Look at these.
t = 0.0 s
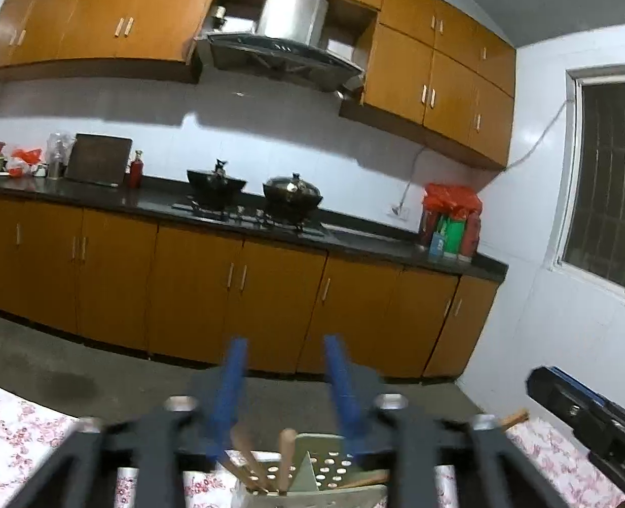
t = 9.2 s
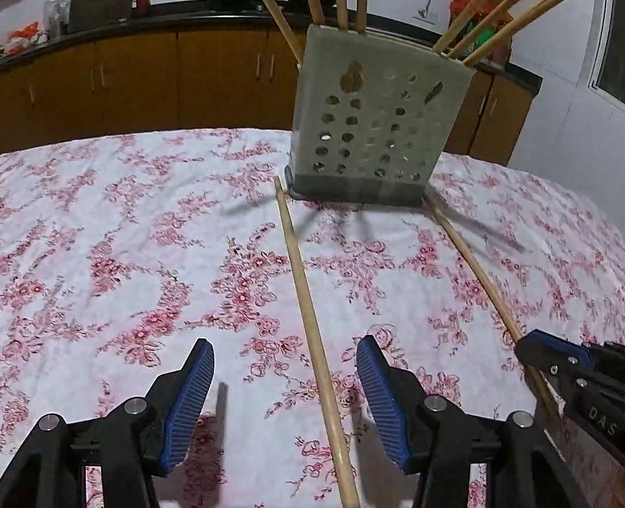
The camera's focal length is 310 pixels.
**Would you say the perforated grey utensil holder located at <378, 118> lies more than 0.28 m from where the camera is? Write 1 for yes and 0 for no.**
0

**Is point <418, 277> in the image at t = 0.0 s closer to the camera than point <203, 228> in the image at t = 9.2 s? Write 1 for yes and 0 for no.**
0

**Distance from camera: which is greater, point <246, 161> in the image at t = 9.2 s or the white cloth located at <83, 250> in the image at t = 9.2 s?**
point <246, 161> in the image at t = 9.2 s

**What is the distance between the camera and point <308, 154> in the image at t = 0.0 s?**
roughly 1.84 m

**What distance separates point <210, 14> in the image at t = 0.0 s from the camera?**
roughly 1.28 m

